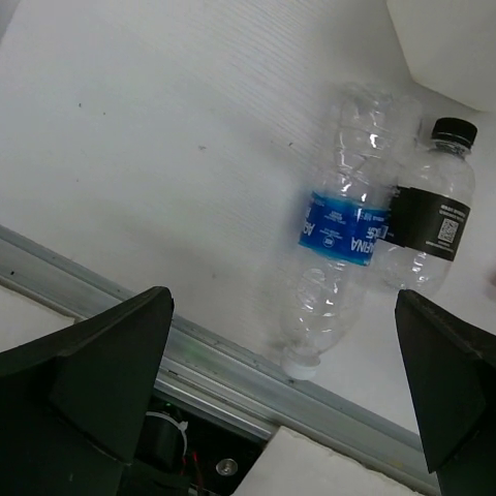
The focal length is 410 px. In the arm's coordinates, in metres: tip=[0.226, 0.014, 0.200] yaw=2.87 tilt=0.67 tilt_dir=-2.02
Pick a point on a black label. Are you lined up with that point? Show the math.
Black label: pixel (426, 221)
Going straight down, the gripper lands at: (259, 220)
Error right in the image ≈ 0.116 m
Error up in the image ≈ 0.006 m
Image right, in the arm's axes = (cos(yaw), sin(yaw)) = (cos(2.87), sin(2.87)) = (-0.963, 0.268)
Image up, in the arm's axes = (-sin(yaw), cos(yaw)) = (-0.268, -0.963)
Move = error right × image right + error up × image up = 0.116 × (-0.963, 0.268) + 0.006 × (-0.268, -0.963) = (-0.113, 0.025) m
Target = tip + move = (0.226, 0.014) + (-0.113, 0.025) = (0.113, 0.039) m
Length of the move = √((-0.113)² + 0.025²) = 0.116 m
Lined up (within 0.02 m)? 0.116 ≥ 0.02, so no
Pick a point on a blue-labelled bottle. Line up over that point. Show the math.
Blue-labelled bottle: pixel (346, 214)
Going straight down, the gripper lands at: (259, 220)
Error right in the image ≈ 0.058 m
Error up in the image ≈ 0.012 m
Image right, in the arm's axes = (cos(yaw), sin(yaw)) = (cos(2.87), sin(2.87)) = (-0.963, 0.268)
Image up, in the arm's axes = (-sin(yaw), cos(yaw)) = (-0.268, -0.963)
Move = error right × image right + error up × image up = 0.058 × (-0.963, 0.268) + 0.012 × (-0.268, -0.963) = (-0.059, 0.004) m
Target = tip + move = (0.226, 0.014) + (-0.059, 0.004) = (0.167, 0.018) m
Length of the move = √((-0.059)² + 0.004²) = 0.059 m
Lined up before the move (within 0.02 m)? 0.059 ≥ 0.02, so no
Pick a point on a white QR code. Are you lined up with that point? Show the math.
White QR code: pixel (450, 226)
Going straight down, the gripper lands at: (259, 220)
Error right in the image ≈ 0.133 m
Error up in the image ≈ 0.002 m
Image right, in the arm's axes = (cos(yaw), sin(yaw)) = (cos(2.87), sin(2.87)) = (-0.963, 0.268)
Image up, in the arm's axes = (-sin(yaw), cos(yaw)) = (-0.268, -0.963)
Move = error right × image right + error up × image up = 0.133 × (-0.963, 0.268) + 0.002 × (-0.268, -0.963) = (-0.129, 0.034) m
Target = tip + move = (0.226, 0.014) + (-0.129, 0.034) = (0.097, 0.048) m
Length of the move = √((-0.129)² + 0.034²) = 0.133 m
Lined up (within 0.02 m)? 0.133 ≥ 0.02, so no
